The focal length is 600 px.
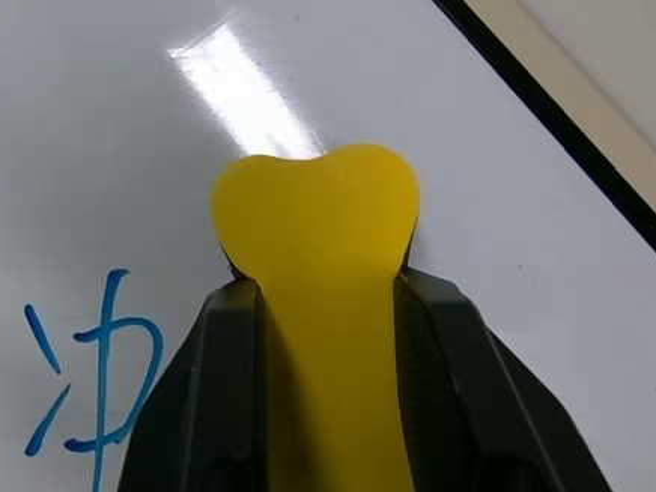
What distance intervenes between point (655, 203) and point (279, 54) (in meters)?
0.08

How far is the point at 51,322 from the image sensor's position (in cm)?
12.7

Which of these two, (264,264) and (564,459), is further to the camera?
(264,264)

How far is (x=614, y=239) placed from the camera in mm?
115

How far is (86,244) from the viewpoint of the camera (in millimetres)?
128

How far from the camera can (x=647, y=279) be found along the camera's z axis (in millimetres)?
113

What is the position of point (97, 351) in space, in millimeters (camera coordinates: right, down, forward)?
(-50, 23, 125)

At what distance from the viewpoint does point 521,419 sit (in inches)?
2.65

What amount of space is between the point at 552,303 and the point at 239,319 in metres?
0.06

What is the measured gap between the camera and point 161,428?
0.07 metres

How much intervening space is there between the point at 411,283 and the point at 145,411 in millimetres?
44

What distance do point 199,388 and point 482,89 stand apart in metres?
0.08

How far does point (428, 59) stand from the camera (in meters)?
0.12

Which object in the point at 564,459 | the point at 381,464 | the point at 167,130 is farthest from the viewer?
the point at 167,130

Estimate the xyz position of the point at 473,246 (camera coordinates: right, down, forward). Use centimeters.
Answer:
(2.7, 0.0, 11.4)

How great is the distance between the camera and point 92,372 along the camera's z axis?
125 mm

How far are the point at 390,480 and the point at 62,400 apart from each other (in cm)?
7.4

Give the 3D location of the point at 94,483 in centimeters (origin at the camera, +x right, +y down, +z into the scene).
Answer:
(-4.9, 5.0, 12.0)

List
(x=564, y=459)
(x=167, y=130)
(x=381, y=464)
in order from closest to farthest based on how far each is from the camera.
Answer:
(x=564, y=459) < (x=381, y=464) < (x=167, y=130)

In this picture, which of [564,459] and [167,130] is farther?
[167,130]

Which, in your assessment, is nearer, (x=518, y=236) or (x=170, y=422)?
(x=170, y=422)

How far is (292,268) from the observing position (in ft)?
0.31

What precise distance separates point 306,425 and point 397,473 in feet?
0.05
